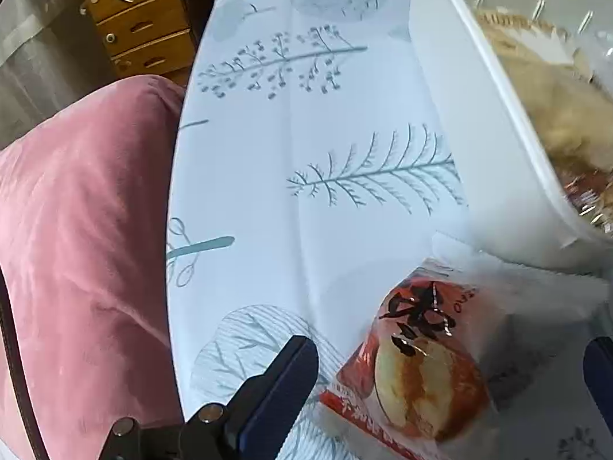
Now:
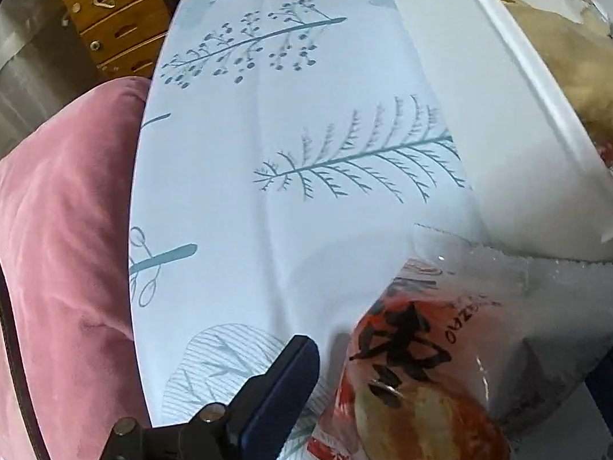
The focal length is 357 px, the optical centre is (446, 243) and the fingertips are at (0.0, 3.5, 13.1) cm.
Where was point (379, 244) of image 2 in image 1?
[389, 247]
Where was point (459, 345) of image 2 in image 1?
[462, 315]
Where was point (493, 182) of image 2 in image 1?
[483, 202]
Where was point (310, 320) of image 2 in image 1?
[332, 306]
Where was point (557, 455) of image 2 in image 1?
[530, 430]
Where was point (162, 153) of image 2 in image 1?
[200, 154]
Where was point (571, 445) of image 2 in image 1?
[540, 425]
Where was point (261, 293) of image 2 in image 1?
[290, 281]
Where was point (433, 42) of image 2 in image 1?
[443, 79]
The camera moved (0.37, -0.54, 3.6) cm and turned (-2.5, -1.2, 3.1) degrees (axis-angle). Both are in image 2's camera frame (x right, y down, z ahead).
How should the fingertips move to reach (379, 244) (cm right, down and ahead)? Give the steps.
Match in image 1: (389, 247)
Lens distortion: too large to triangulate
Depth ≈ 15.5 cm
Right of the camera = (x - centre x) * depth / focal length = (379 - 446) * 15.5 / 357 = -2.9 cm
Down from the camera = (y - centre y) * depth / focal length = (244 - 243) * 15.5 / 357 = 0.0 cm
From the fingertips = (right, down, depth) - fingertips = (-2.9, 0.0, 15.5) - (0.0, 3.5, 13.1) = (-2.9, -3.5, 2.4) cm
Between the fingers? no
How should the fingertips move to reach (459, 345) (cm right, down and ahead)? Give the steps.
Match in image 1: (462, 315)
Lens distortion: small
Corrected for the turn = (462, 315) rotated by (2.5, 1.2, -3.1) degrees = (473, 298)
Shift in y = 298 - 345 = -47 px
Pixels from centre = 298 - 243 = 55 px
Depth = (focal length * move down - pixels from centre * move ahead) / shift = (357 * (-0.54) - 55 * 3.6) / (-47) = (-192.78 - 198) / (-47) = -390.78 / (-47) = 8.3 cm
Right of the camera = (x - centre x) * depth / focal length = (459 - 446) * 8.3 / 357 = 0.3 cm
Down from the camera = (y - centre y) * depth / focal length = (345 - 243) * 8.3 / 357 = 2.4 cm
From the fingertips = (right, down, depth) - fingertips = (0.3, 2.4, 8.3) - (0.0, 3.5, 13.1) = (0.3, -1.1, -4.8) cm
Between the fingers? no
